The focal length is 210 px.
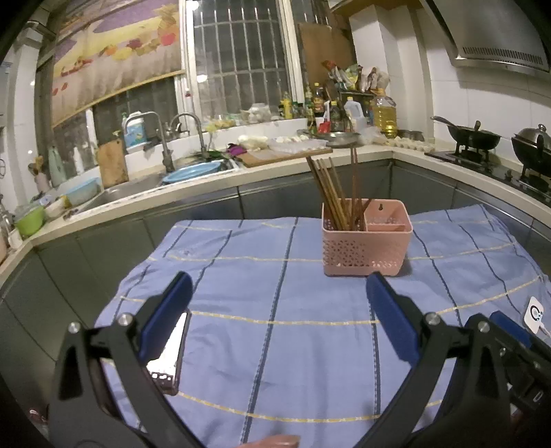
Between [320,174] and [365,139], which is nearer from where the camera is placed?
[320,174]

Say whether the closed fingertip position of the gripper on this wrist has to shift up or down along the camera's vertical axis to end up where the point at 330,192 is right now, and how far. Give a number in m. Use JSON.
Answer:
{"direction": "up", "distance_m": 0.084}

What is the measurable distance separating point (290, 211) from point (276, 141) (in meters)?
0.41

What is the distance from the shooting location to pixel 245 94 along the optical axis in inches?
50.51

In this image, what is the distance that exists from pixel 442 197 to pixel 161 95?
1565 mm

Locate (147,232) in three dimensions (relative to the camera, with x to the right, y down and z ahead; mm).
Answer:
(-492, 55, 688)

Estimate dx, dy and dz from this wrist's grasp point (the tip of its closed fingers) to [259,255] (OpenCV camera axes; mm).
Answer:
(-42, 47, 332)

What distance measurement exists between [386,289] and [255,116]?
4.107 feet

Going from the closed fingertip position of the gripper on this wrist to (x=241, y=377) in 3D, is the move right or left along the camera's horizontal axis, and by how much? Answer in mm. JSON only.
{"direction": "left", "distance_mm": 51}

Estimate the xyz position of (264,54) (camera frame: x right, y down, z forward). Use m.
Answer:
(-0.102, -1.179, 1.203)

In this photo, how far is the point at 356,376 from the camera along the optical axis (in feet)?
0.69

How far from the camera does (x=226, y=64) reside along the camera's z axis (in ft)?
3.78

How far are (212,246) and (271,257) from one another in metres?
0.16

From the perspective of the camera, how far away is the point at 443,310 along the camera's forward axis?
259 mm

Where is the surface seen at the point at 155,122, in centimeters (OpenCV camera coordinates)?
(-74.0, -57.0, 102.3)

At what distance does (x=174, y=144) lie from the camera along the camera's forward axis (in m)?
1.05

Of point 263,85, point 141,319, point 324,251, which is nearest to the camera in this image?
point 141,319

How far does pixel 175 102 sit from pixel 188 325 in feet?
4.07

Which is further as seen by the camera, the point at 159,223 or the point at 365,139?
the point at 365,139

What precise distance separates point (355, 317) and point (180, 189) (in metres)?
0.65

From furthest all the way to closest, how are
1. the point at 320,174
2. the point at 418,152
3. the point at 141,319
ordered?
1. the point at 418,152
2. the point at 320,174
3. the point at 141,319

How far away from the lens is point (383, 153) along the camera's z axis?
887mm

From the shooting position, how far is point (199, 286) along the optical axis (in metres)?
0.38

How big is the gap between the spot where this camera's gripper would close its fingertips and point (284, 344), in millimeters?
206

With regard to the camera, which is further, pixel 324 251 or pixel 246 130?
pixel 246 130

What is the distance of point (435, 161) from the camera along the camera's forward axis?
0.69 m

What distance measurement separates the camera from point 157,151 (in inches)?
40.58
